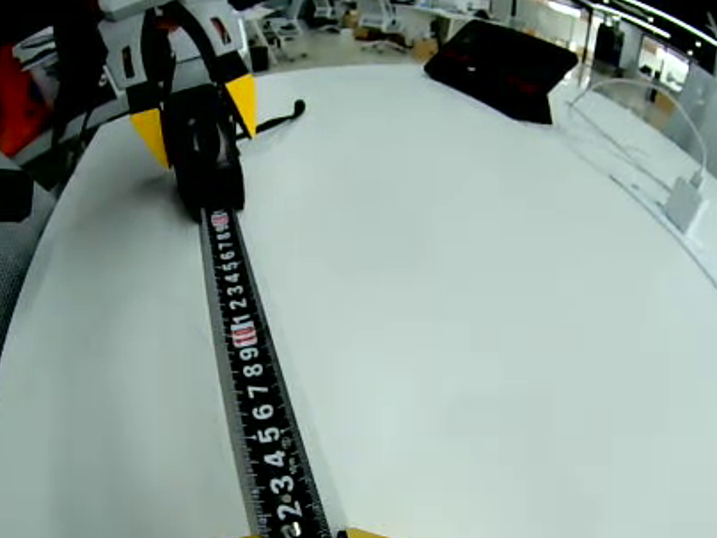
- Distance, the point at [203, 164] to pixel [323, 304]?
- ~12.7 centimetres
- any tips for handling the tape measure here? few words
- Hold the tape, retract it slowly.
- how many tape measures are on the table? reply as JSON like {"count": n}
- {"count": 1}
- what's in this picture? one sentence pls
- A black tape measure is pulled out across a white table, with a dark angular object and a white cable further back and office chairs in the background.
